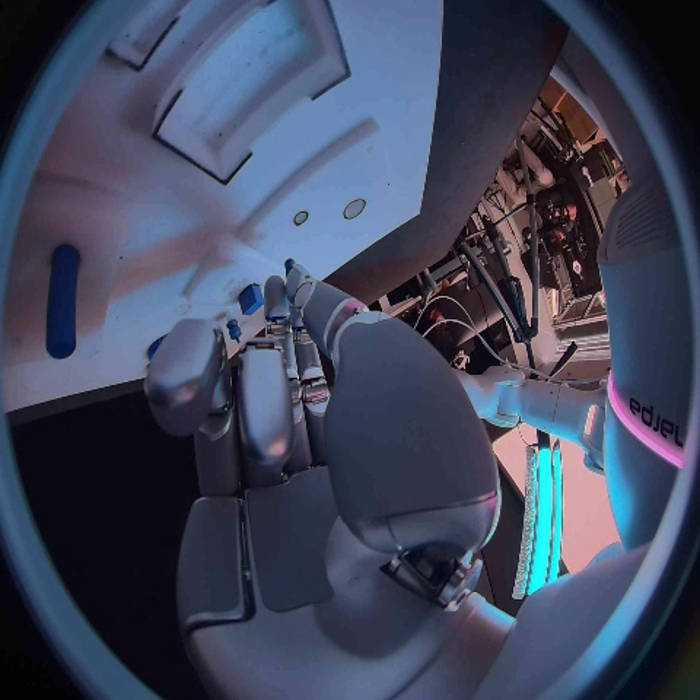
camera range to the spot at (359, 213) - 17 centimetres
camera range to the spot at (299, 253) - 18 centimetres
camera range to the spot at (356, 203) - 15 centimetres
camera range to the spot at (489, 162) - 17 centimetres
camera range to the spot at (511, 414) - 34 centimetres
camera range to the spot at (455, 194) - 23 centimetres
